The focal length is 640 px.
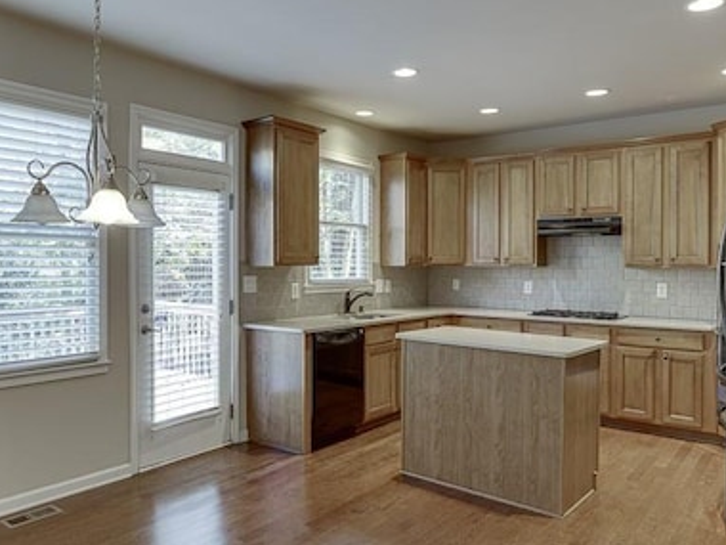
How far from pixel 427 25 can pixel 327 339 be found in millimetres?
2243

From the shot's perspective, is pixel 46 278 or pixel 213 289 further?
pixel 213 289

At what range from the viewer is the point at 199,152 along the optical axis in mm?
4417

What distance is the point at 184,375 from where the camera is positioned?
14.2ft

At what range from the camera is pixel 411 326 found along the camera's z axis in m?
5.67

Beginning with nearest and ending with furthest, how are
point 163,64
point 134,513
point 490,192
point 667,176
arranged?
point 134,513
point 163,64
point 667,176
point 490,192

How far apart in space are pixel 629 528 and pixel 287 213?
2910 millimetres

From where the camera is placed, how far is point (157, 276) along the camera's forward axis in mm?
4116

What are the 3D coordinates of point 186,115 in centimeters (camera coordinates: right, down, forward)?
(-120, -106, 427)

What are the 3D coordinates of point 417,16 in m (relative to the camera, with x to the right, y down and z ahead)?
(0.28, -1.35, 3.41)

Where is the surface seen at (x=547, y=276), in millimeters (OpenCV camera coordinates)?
(1750, 35, 6295)

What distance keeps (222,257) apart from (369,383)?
156 centimetres

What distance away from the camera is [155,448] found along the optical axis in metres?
4.14

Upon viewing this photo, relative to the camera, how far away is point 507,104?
5.38 metres

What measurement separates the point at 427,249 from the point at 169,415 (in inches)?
124

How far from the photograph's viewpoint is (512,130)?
649 cm

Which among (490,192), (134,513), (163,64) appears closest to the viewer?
(134,513)

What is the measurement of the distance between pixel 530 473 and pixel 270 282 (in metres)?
2.40

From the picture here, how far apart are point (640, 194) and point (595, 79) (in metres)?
1.26

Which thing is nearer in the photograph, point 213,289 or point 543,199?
point 213,289

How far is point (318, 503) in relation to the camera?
11.8 feet

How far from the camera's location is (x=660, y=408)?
5.12 meters

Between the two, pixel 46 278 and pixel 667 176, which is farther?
pixel 667 176
